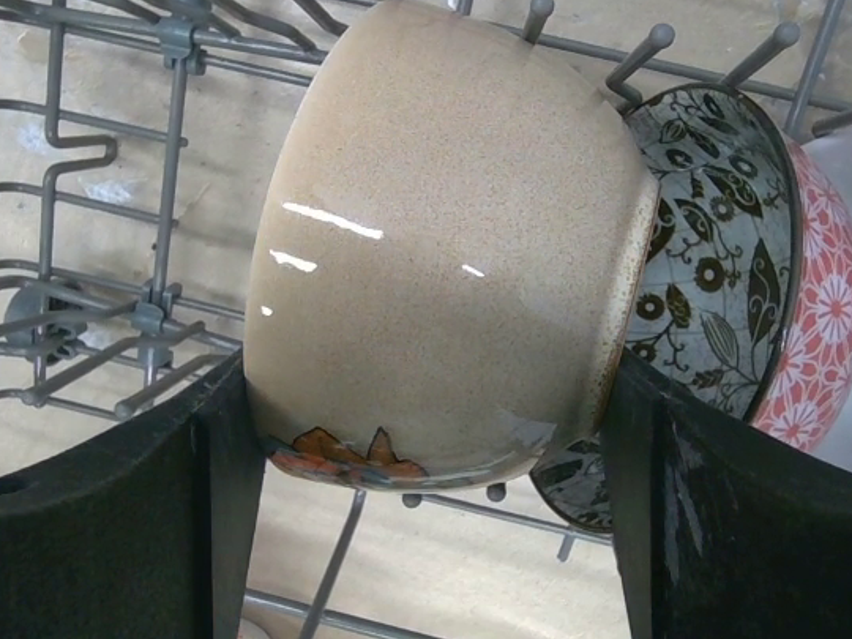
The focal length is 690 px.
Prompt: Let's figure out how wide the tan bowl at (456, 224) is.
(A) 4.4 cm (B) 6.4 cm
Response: (B) 6.4 cm

